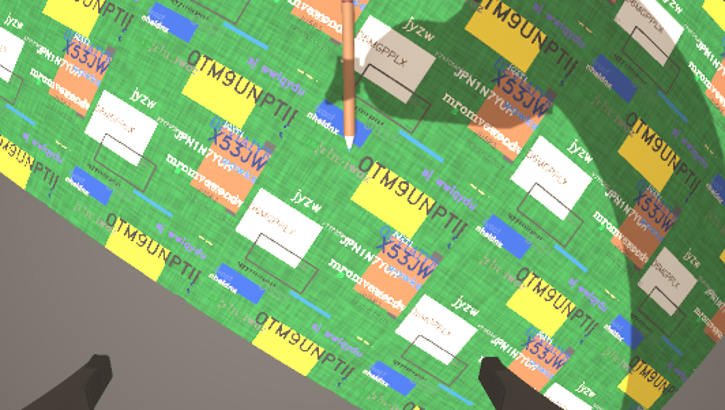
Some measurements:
Estimate how far from the lens the pen at [348, 66] is. (Unit: centimetres) A rough figure will do. Return JSON. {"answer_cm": 36}
I want to know how far the point at [428, 409] is from the camera. (Unit: centimetres) A rough figure will do. Return JSON. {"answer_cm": 44}
Give the depth of the point at [612, 232] relative to the camera. (Unit: centimetres) A rough figure will do. Return JSON. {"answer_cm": 40}
Depth estimate for the point at [183, 130], please. (Unit: centimetres) A rough figure will do. Return JSON. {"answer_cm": 38}
